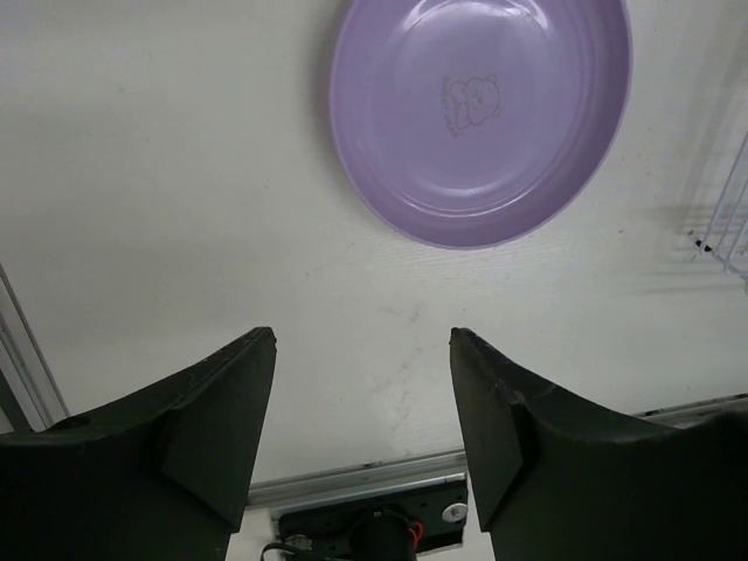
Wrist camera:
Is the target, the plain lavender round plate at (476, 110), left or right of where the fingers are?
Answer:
right
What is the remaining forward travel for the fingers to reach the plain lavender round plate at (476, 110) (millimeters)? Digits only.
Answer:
202
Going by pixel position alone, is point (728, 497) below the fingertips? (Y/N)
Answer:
Y.
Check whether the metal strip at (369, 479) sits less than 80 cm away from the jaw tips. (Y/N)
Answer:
Y.
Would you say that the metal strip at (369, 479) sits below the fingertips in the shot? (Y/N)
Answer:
Y.
